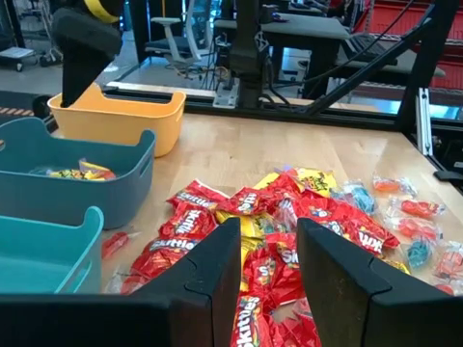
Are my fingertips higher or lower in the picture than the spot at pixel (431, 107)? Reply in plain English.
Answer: The fingertips are lower in the picture.
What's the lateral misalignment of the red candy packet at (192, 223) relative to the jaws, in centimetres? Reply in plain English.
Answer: The lateral offset of the red candy packet at (192, 223) from the gripper fingertips is 7 cm to the left.
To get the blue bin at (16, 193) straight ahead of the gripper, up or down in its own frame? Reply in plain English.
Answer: To aim directly at the blue bin at (16, 193), the end effector must shift, in its own frame, down.
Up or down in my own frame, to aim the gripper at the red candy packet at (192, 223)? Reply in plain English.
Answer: In the gripper's own frame, pointing straight at the red candy packet at (192, 223) requires the gripper to move down.
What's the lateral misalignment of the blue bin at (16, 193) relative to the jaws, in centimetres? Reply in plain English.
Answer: The lateral offset of the blue bin at (16, 193) from the gripper fingertips is 26 cm to the left.
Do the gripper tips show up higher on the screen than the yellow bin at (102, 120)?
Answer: No.
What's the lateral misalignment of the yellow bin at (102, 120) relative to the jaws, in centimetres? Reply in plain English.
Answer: The lateral offset of the yellow bin at (102, 120) from the gripper fingertips is 23 cm to the left.
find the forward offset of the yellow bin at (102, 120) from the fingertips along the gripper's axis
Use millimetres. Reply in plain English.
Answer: The forward distance from the fingertips along the gripper's axis to the yellow bin at (102, 120) is 381 mm.
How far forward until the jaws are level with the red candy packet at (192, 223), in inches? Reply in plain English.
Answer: Along the gripper's pointing direction, the red candy packet at (192, 223) lies ahead of the fingertips by 9 in.
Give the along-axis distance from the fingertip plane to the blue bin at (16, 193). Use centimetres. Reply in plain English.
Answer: The along-axis distance from the fingertips to the blue bin at (16, 193) works out to 21 cm.
